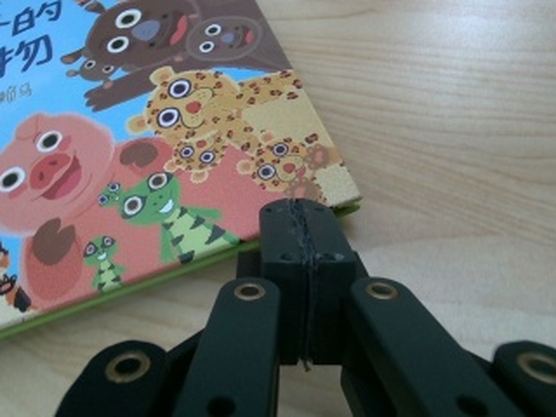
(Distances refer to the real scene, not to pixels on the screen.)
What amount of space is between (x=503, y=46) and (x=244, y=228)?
0.13 meters

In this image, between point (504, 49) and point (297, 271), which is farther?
point (504, 49)

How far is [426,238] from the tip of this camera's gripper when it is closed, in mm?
44

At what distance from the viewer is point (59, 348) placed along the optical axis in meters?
0.12

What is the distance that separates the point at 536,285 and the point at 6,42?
8.87 inches

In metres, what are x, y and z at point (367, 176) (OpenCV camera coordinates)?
(0.031, -0.011, 0.134)

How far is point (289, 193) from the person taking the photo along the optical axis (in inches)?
3.82

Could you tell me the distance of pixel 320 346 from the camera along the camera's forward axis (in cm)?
7.3

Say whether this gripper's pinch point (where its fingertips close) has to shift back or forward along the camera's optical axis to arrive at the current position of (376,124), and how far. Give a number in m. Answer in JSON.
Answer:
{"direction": "forward", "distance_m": 0.031}

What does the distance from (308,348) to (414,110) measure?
0.11m

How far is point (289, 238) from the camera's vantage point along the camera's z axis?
78 millimetres

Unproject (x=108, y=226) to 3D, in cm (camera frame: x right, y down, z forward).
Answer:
(-4.6, 0.5, 10.0)

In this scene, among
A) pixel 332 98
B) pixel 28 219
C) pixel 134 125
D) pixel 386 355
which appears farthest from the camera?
pixel 332 98

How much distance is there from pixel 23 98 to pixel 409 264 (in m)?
0.16

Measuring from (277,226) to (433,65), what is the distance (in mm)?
112

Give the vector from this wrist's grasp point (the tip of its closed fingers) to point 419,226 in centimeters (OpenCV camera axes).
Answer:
(4.1, -0.1, 1.1)

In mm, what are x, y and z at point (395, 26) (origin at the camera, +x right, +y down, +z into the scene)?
(51, -79, 166)

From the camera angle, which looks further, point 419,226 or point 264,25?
point 264,25

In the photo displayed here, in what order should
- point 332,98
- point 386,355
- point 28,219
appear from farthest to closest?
point 332,98 → point 28,219 → point 386,355

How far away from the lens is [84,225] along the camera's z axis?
0.10 m

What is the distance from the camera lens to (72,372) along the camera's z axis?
0.12m

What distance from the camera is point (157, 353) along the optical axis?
0.06 meters

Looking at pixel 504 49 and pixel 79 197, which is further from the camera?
pixel 504 49

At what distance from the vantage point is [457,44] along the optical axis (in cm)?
15.7

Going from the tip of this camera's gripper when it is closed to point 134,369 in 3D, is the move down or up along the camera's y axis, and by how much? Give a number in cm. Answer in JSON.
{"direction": "down", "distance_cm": 1.7}

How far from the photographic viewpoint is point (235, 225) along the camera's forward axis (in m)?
0.10
